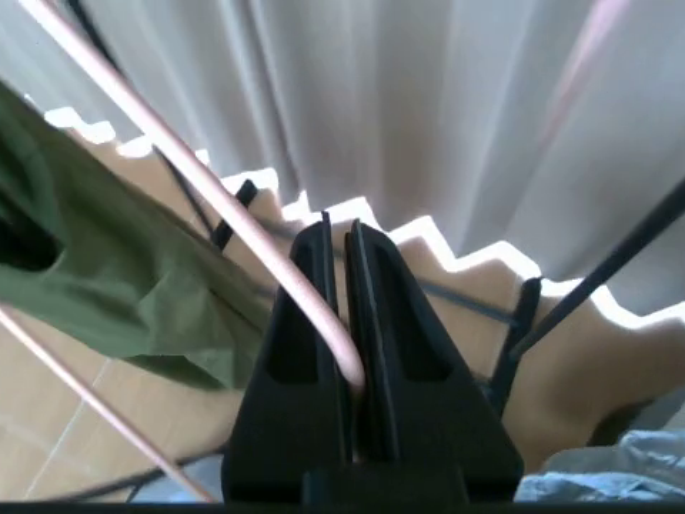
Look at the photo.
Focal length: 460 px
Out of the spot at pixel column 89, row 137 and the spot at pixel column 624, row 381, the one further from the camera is the spot at pixel column 89, row 137.
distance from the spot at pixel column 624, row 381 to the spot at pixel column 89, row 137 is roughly 52.6 in
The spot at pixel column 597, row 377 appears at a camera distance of 37.4 in.
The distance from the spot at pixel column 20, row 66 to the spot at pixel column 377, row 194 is 31.7 in.
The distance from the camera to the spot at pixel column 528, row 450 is 35.8 in.
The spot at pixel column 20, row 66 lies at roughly 36.4 in from the camera.
